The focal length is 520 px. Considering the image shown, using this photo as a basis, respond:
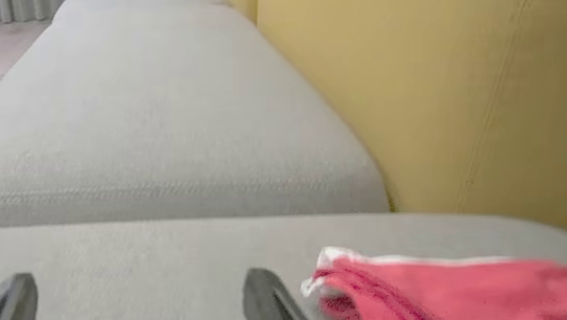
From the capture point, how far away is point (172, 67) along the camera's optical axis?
33.18 inches

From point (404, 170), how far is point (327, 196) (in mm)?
103

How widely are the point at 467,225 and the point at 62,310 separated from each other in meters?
0.338

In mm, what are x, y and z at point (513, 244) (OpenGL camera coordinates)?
(169, -66, -443)

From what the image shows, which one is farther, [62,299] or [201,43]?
[201,43]

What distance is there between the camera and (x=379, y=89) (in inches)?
28.03

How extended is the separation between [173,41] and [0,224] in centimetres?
60.1

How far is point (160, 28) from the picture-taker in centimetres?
112.6

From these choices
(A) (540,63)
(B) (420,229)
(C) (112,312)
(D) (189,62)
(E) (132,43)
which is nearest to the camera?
(C) (112,312)

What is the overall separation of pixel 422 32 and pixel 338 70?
233 mm

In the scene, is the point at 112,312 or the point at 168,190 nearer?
the point at 112,312

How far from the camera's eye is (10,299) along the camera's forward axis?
8.5 centimetres

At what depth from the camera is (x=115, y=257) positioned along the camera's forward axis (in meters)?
0.343

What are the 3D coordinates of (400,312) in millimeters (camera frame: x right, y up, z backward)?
(53, -70, -251)

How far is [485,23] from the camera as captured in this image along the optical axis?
541 mm

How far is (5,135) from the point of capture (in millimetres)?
586

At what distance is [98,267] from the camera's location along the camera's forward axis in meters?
0.329

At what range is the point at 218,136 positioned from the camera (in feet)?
2.042

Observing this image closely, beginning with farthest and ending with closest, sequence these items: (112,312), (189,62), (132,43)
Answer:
(132,43) → (189,62) → (112,312)

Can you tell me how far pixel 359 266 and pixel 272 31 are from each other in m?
1.090

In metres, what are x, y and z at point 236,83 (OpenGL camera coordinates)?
(-0.071, 0.113, -0.795)

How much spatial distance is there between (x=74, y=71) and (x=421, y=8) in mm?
499
